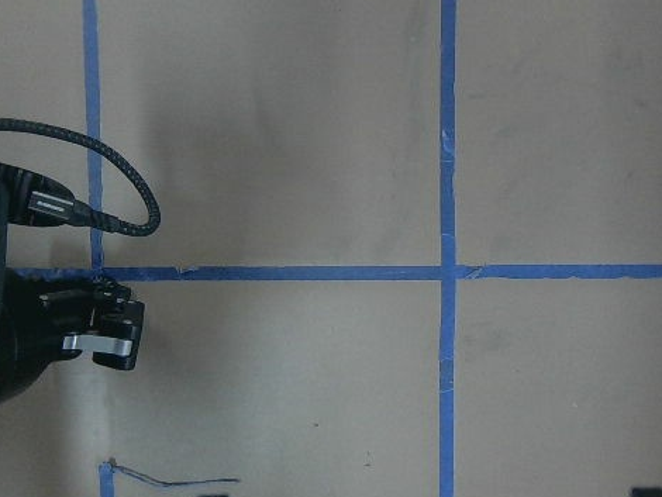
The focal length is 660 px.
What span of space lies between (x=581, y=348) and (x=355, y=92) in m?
0.237

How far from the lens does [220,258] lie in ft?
1.523

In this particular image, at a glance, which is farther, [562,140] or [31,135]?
[31,135]

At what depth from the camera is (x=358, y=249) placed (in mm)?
456

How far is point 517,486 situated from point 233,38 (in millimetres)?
371

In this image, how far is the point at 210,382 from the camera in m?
0.471

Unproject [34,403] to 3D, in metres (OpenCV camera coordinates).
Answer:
(-0.213, 0.112, 0.484)

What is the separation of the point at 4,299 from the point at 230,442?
8.11 inches

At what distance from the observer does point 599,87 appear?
1.423 feet

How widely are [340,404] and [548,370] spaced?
14.9 cm

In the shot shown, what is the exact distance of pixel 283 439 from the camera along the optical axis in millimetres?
470

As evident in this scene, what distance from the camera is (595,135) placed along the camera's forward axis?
0.436 meters

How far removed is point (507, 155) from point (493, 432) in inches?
7.71

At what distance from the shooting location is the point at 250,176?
0.459m

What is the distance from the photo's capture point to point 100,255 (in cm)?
47.1

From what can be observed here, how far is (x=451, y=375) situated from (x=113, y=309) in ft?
0.752

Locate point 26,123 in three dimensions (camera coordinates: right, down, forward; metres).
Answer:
(-0.208, -0.085, 0.466)

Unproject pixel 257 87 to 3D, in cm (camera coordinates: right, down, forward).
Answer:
(-5.0, -10.9, 45.4)

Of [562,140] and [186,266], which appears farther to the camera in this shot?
[186,266]

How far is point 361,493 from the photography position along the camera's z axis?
1.535 ft
